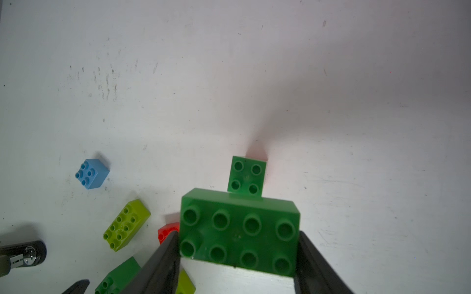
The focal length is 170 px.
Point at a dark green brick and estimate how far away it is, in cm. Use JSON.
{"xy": [247, 169], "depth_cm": 15.4}
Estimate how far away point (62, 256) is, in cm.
27.9
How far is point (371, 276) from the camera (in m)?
0.19
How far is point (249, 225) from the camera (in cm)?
7.9
